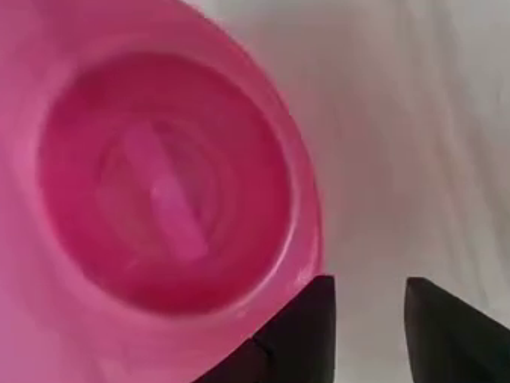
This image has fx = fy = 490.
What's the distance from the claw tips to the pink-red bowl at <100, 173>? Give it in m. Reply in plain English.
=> The distance from the fingertips to the pink-red bowl at <100, 173> is 0.101 m.
